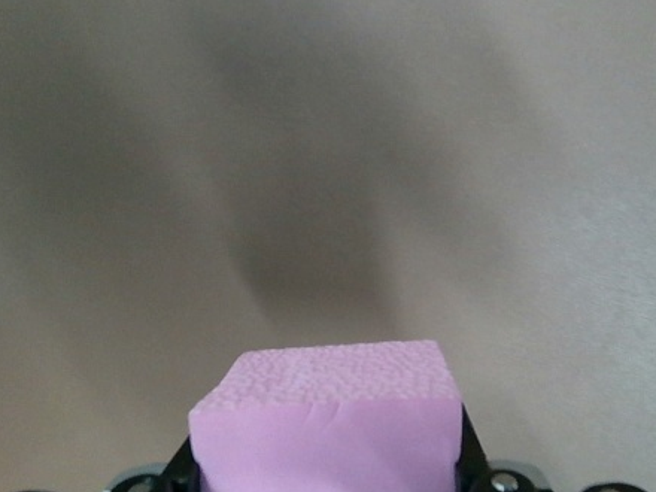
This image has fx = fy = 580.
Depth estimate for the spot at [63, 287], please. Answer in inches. It's roughly 13.1 in from the lens.
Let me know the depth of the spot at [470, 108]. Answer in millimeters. 254 mm.
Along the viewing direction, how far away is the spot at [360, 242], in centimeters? The depth is 27.9 cm.
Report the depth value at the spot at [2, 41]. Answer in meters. About 0.322 m from the camera.
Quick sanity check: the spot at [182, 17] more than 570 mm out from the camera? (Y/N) N.
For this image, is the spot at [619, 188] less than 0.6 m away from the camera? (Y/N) Y.
